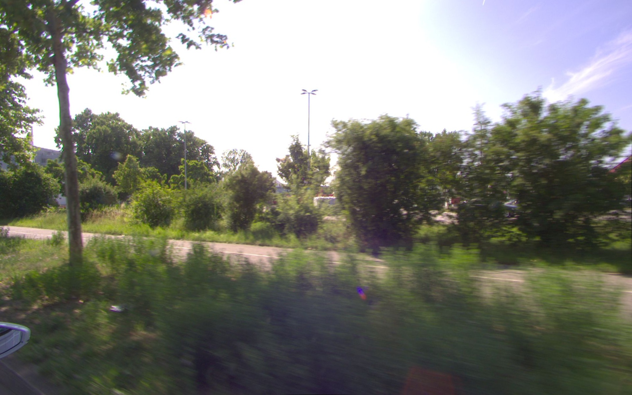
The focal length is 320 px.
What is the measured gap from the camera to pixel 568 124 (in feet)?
26.5

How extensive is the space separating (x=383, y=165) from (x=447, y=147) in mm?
1987

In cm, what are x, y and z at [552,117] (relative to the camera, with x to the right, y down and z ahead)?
(576, -203, 787)

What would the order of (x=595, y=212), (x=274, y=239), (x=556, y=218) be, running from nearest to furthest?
(x=595, y=212), (x=556, y=218), (x=274, y=239)

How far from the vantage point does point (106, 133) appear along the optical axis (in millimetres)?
65984

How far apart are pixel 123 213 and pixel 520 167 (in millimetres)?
20397

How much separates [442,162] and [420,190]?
103 cm

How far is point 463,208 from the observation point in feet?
30.4

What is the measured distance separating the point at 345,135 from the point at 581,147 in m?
6.01

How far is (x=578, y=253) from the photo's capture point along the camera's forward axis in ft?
25.8

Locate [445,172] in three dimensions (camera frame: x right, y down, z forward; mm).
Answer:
(3848, -887, 9654)

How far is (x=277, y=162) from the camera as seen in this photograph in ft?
72.9

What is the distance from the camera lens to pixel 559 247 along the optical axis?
8252mm

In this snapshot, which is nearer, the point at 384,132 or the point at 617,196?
the point at 617,196

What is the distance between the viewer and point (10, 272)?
20.0ft

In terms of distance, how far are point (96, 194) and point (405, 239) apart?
2269 centimetres

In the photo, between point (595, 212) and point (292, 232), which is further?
point (292, 232)

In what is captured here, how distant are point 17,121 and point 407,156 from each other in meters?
21.7

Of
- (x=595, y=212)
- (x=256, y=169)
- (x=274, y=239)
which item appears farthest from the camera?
(x=256, y=169)

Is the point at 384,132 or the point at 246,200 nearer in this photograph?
the point at 384,132

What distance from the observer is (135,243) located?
834cm

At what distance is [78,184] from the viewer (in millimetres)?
6835

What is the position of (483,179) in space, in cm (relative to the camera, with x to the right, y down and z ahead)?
(462, -65, 894)
